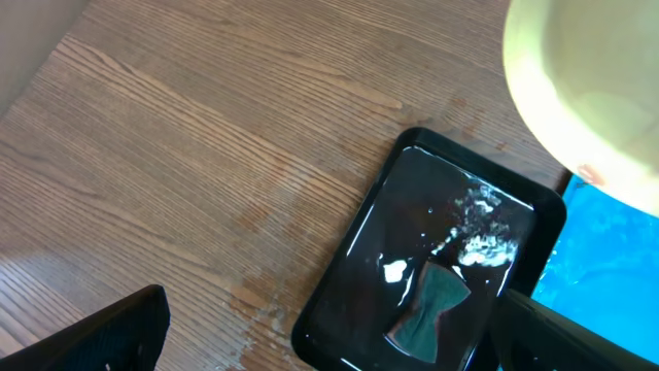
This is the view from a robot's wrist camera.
Along where the gripper points, the separation between its tips and the black tray at pixel (x=413, y=227) is 25.0 cm.
To line up with the black tray at pixel (x=413, y=227), the gripper must shift right.
